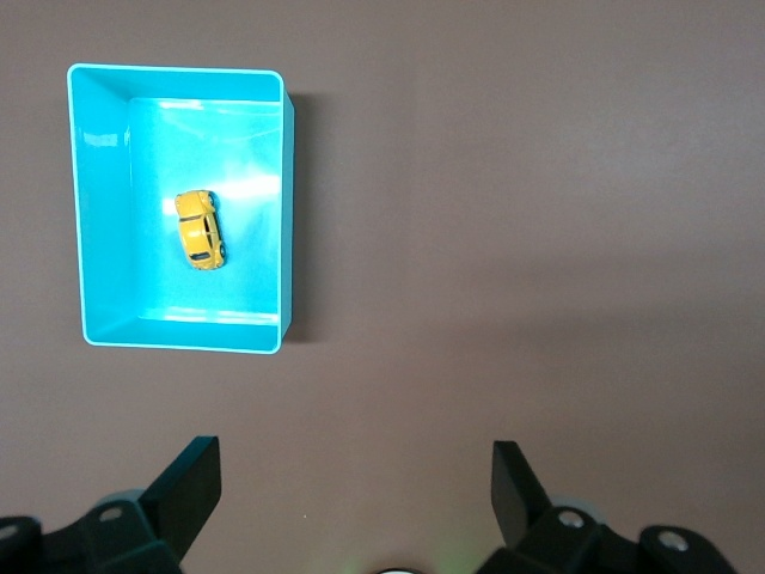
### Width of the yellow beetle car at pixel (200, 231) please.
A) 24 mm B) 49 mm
B)

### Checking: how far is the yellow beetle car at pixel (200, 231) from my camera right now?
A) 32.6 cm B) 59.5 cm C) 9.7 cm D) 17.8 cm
B)

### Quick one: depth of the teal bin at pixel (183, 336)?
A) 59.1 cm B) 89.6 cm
A)

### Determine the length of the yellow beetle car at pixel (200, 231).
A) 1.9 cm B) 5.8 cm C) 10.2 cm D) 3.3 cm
C)

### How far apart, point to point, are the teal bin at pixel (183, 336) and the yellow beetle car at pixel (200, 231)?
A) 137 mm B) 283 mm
A)

